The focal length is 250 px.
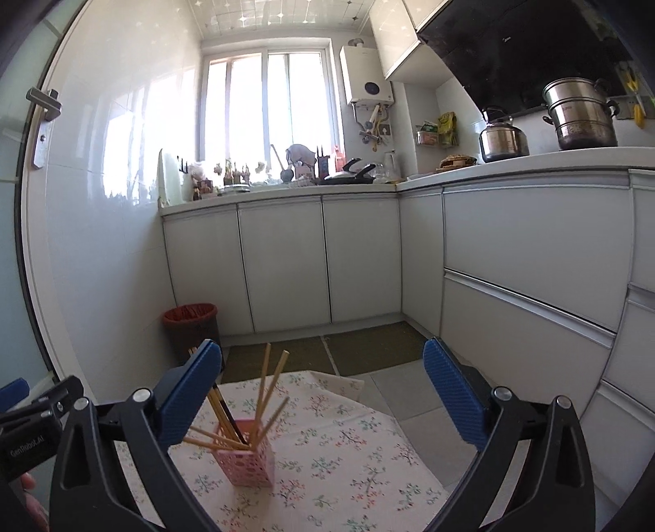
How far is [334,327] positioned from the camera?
1331 millimetres

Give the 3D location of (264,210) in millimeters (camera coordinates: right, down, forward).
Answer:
(-275, -280, 1134)

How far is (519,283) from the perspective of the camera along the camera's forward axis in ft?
1.795

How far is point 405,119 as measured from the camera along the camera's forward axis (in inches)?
56.69

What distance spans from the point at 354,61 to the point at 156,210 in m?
1.661

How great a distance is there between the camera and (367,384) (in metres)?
0.902

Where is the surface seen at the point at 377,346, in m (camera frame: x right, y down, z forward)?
(0.261, 0.369, 1.179)

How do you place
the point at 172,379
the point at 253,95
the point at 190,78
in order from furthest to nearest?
the point at 253,95 > the point at 190,78 > the point at 172,379

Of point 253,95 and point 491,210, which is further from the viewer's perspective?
point 253,95

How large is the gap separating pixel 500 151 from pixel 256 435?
1.139 meters

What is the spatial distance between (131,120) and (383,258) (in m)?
1.373

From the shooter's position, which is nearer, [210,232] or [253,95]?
[210,232]

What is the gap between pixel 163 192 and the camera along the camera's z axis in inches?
40.50

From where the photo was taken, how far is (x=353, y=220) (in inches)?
47.79

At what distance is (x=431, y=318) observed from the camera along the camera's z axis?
105.8cm

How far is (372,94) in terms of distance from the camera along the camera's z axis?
145.4 cm

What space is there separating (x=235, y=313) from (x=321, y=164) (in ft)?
3.713

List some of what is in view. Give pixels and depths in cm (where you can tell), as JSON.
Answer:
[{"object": "pink perforated utensil holder", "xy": [245, 460], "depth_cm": 26.1}, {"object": "kettle", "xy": [502, 136], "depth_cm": 70.3}, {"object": "flower-print tablecloth", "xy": [348, 441], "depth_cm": 37.0}, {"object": "brown bin", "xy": [193, 327], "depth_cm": 89.5}, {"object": "steamer pot", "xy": [581, 115]}]
